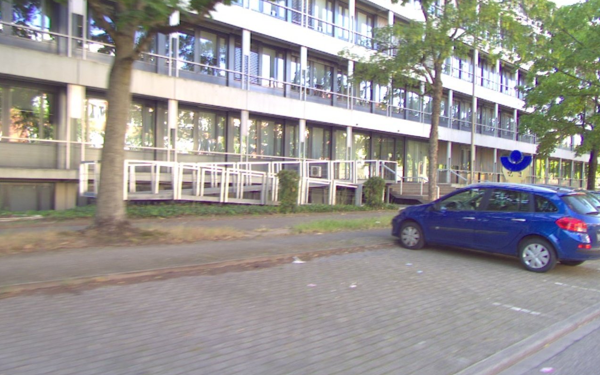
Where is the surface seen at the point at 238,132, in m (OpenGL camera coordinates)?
(-2.98, 2.54, -22.50)

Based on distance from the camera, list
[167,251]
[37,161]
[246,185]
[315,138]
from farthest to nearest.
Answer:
1. [315,138]
2. [246,185]
3. [37,161]
4. [167,251]

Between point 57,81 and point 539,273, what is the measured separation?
14.9m

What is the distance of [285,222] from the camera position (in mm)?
13781

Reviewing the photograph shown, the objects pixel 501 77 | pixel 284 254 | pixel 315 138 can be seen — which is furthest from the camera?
pixel 501 77

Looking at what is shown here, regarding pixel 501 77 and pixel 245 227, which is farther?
pixel 501 77

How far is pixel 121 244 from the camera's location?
8.15 m

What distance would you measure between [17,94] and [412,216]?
13.8 metres

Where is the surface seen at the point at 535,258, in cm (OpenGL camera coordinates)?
(413, -121, -879)

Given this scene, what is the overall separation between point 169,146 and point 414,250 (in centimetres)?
1281

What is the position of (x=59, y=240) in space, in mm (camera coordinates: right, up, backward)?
(-4096, -867, -7616)

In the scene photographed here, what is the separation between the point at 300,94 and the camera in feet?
77.9

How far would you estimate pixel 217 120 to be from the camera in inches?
851

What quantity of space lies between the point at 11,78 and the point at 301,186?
1105cm

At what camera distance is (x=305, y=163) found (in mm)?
23417

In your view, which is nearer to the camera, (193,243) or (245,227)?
(193,243)

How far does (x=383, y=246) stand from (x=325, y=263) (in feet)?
8.22

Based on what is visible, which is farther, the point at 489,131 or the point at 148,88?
the point at 489,131

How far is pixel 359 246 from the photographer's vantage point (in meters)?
10.0

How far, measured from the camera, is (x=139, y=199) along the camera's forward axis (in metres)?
15.4

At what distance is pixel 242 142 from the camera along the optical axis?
2111 cm

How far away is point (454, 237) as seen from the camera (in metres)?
9.94

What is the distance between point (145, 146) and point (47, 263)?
1183cm
